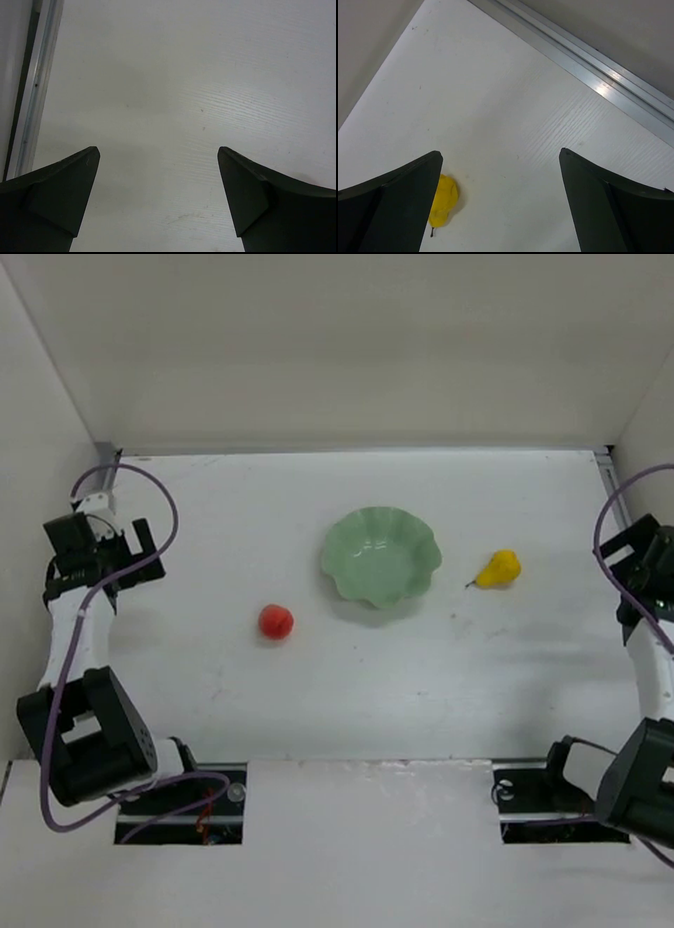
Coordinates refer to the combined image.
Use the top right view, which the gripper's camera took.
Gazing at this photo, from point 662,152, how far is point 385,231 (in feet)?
0.933

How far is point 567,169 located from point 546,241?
19.8 cm

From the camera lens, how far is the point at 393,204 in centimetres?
8.7

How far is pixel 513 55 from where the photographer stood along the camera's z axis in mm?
341

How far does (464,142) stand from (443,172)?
0.221 feet

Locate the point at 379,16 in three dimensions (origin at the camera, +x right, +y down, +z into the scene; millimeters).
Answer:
(-253, -221, 404)

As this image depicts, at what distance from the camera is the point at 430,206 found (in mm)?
128

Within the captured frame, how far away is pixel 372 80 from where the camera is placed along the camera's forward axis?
47.7 cm

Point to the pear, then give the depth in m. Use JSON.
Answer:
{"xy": [444, 199], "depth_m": 0.305}

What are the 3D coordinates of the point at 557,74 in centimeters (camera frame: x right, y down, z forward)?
(7.6, -7.9, 30.7)

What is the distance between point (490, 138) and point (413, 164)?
225 millimetres

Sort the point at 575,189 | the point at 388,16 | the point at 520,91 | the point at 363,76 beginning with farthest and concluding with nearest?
the point at 363,76 > the point at 388,16 > the point at 520,91 > the point at 575,189

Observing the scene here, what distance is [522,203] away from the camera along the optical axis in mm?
300

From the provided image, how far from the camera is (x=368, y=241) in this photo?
0.073 metres

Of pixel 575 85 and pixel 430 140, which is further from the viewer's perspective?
pixel 430 140

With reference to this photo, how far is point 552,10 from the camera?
318mm

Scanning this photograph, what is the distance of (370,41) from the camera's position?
424mm

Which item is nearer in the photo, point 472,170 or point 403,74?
point 472,170
